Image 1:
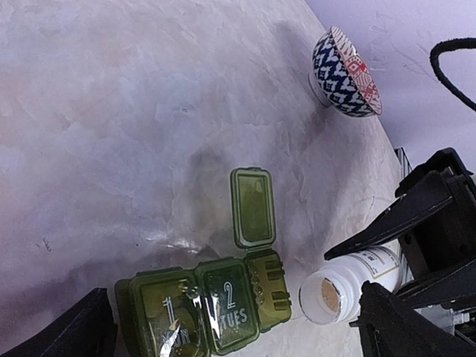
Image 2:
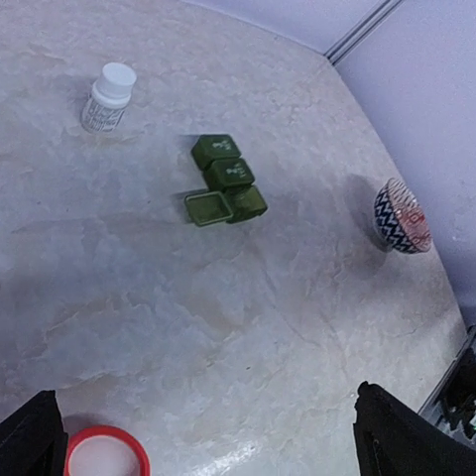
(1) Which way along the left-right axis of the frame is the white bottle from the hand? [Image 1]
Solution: Right.
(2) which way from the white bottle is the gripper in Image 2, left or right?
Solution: Right.
